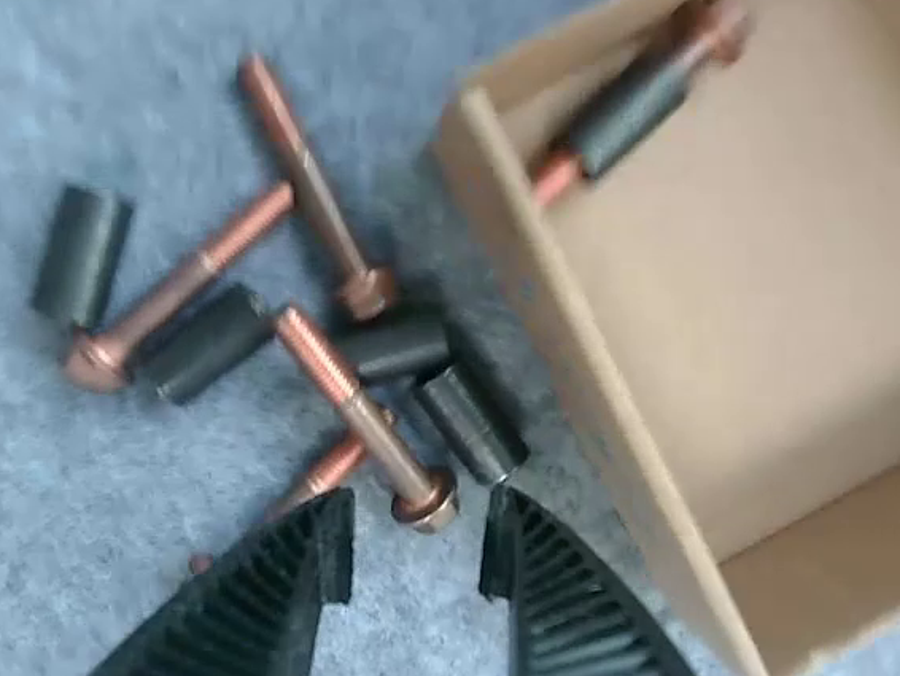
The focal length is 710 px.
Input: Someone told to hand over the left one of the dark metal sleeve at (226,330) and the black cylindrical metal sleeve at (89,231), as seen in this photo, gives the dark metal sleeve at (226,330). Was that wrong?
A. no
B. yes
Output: B
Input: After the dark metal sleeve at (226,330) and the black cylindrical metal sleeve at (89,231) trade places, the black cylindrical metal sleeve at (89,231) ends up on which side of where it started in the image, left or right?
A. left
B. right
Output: B
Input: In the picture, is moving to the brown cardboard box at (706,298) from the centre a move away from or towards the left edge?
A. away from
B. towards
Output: A
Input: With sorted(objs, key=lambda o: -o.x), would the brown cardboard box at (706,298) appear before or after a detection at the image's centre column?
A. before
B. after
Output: A
